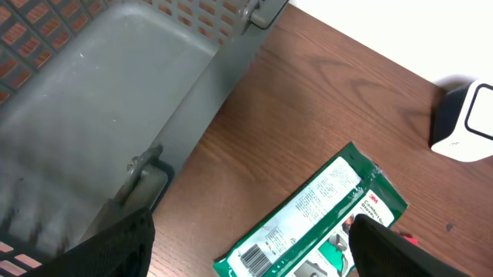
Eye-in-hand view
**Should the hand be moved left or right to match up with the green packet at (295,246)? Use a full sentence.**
The side of the gripper that the green packet at (295,246) is on is the right.

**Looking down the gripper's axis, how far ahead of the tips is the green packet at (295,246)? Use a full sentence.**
The forward distance from the fingertips along the tool axis to the green packet at (295,246) is 18.1 cm.

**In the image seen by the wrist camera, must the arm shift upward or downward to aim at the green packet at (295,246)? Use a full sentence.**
From the wrist cam's viewpoint, getting the tool on the green packet at (295,246) means going down.

